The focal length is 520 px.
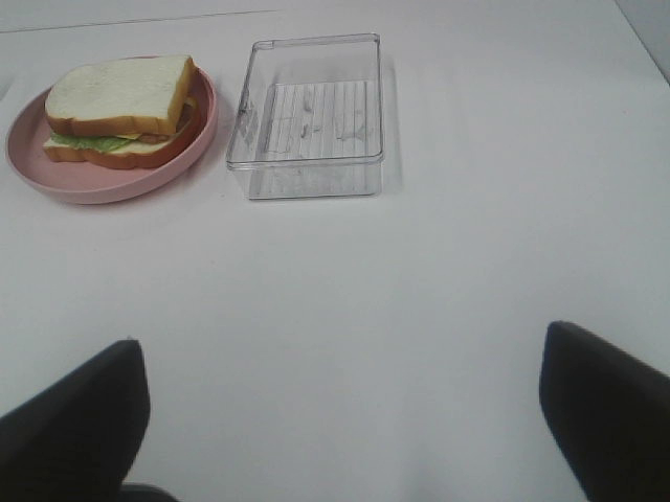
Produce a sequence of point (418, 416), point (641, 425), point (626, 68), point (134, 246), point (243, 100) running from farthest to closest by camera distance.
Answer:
point (626, 68), point (243, 100), point (134, 246), point (418, 416), point (641, 425)

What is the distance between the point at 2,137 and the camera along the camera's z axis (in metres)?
0.56

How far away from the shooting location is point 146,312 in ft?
1.32

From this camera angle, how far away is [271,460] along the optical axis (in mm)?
324

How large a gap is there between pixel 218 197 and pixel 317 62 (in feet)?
0.64

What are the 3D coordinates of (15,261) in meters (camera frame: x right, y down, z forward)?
(-0.271, 0.025, 0.447)

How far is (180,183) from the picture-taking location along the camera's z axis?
0.49m

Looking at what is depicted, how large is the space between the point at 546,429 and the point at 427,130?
0.29m

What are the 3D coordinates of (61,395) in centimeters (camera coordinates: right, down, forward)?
(-4.8, 2.8, 9.2)

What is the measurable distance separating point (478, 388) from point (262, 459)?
0.472ft

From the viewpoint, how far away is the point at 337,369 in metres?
0.36

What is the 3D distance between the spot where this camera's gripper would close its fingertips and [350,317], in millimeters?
264

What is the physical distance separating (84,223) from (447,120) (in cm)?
34.9

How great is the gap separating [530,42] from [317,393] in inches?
17.68

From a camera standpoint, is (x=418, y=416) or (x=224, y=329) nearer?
(x=418, y=416)

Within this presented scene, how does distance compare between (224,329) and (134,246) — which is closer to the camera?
(224,329)

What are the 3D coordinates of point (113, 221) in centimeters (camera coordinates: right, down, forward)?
(-19.7, -1.0, 46.7)

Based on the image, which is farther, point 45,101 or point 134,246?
point 45,101

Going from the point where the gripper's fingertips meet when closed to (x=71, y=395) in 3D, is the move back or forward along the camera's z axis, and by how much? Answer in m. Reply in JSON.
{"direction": "back", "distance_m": 0.029}

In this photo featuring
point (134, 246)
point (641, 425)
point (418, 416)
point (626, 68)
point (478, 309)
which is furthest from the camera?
point (626, 68)

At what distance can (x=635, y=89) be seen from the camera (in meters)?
0.51

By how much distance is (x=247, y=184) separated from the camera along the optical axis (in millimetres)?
455

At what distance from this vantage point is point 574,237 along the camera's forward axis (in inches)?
16.03

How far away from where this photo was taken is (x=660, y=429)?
0.264 feet

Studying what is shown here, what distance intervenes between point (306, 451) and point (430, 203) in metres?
0.22

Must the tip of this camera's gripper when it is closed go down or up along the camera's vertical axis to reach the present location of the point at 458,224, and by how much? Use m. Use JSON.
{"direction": "up", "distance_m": 0.038}

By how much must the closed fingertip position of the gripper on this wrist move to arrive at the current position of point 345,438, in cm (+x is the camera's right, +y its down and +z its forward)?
(0.6, 9.7, 20.7)
